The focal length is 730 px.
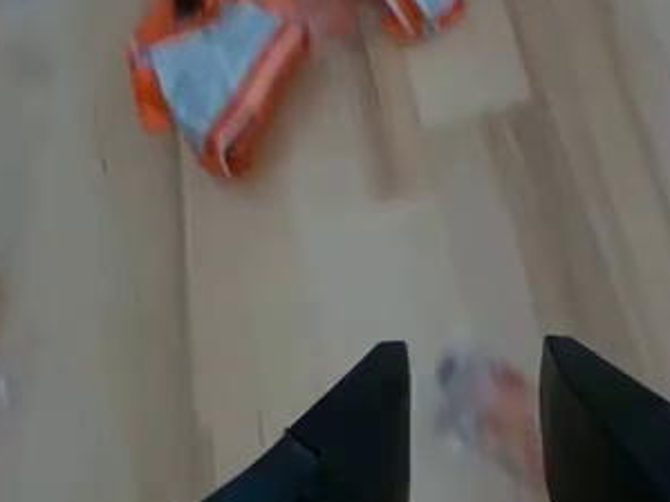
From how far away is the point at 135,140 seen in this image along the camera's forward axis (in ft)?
0.963

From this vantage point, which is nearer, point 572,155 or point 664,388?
point 664,388

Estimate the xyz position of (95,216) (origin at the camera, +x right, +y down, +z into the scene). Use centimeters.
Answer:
(-9.0, -1.3, 28.2)

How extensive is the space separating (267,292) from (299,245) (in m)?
0.020

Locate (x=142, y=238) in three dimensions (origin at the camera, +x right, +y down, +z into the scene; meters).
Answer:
(-0.070, -0.005, 0.273)

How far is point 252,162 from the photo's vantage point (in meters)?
0.275

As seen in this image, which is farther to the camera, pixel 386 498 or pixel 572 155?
pixel 572 155

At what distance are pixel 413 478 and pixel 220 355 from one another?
0.249ft

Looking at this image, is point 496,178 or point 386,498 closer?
point 386,498

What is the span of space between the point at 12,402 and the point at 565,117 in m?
0.216

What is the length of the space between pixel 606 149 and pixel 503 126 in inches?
1.45

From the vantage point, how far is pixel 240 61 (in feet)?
0.877

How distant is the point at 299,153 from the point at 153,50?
7.2 centimetres

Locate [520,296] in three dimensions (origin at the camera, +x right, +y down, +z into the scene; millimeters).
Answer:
(60, 15, 229)

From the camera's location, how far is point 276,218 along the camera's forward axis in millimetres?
263

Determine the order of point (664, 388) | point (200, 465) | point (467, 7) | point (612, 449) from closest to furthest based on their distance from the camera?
point (612, 449), point (664, 388), point (200, 465), point (467, 7)

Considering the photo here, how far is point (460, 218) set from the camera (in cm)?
24.6

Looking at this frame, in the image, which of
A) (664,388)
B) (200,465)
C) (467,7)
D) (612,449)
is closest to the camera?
(612,449)

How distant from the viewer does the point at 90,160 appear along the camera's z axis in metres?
0.294

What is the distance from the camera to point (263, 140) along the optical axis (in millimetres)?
279

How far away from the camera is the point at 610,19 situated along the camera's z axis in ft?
0.873

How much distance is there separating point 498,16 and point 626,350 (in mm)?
139

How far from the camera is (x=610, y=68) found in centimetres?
25.7
